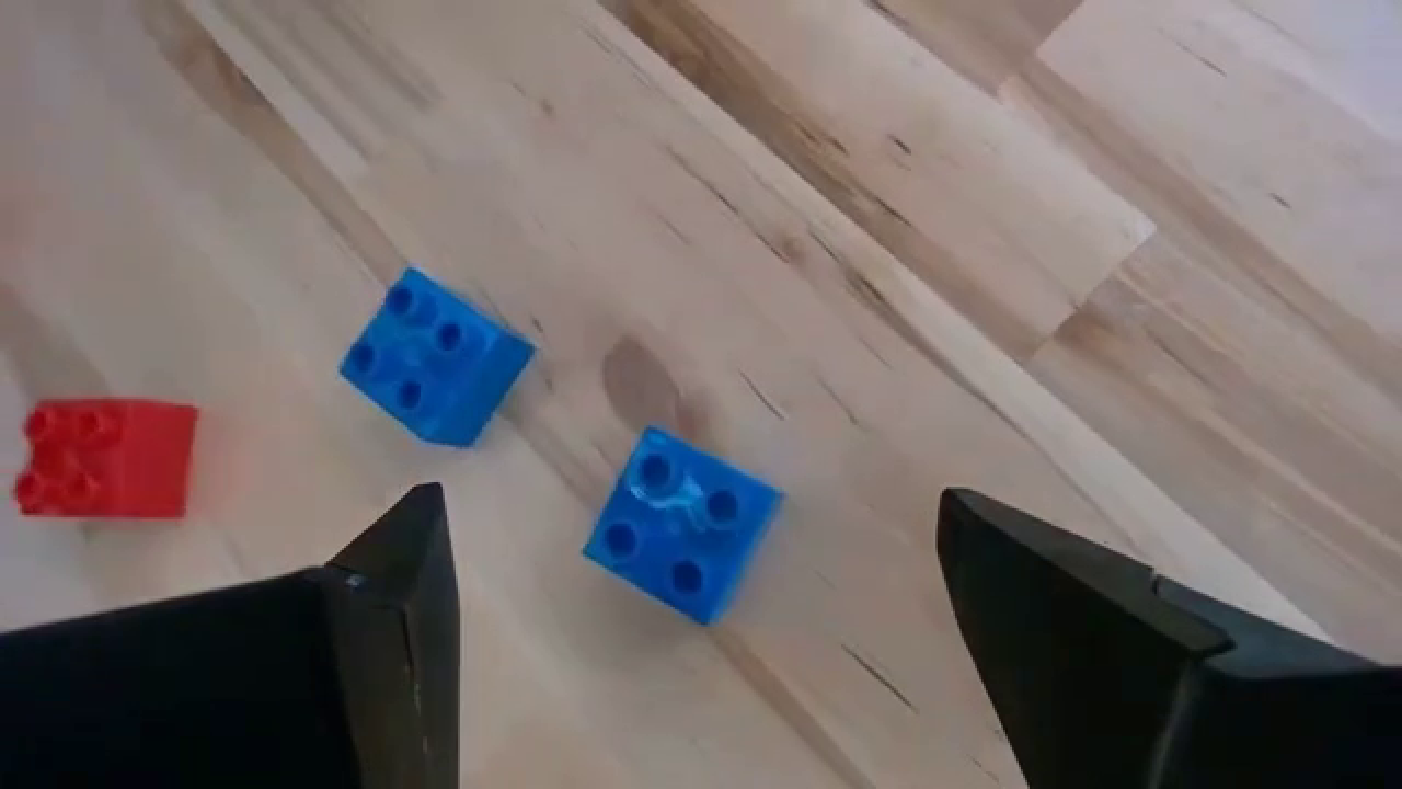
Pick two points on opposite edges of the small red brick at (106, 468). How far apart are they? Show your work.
Real span: about 3.1 cm
Opposite edges: (106, 397), (106, 518)
Span in pixels = 518 - 397 = 121 px
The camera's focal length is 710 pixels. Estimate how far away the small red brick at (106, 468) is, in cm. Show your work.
Depth = focal length * real span / span in pixels = 710 * 3.1 / 121 = 18.2 cm
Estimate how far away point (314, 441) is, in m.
0.20
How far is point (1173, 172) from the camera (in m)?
0.16
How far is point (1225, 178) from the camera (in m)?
0.16
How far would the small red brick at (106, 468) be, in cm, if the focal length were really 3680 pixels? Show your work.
Depth = focal length * real span / span in pixels = 3680 * 3.1 / 121 = 94.3 cm
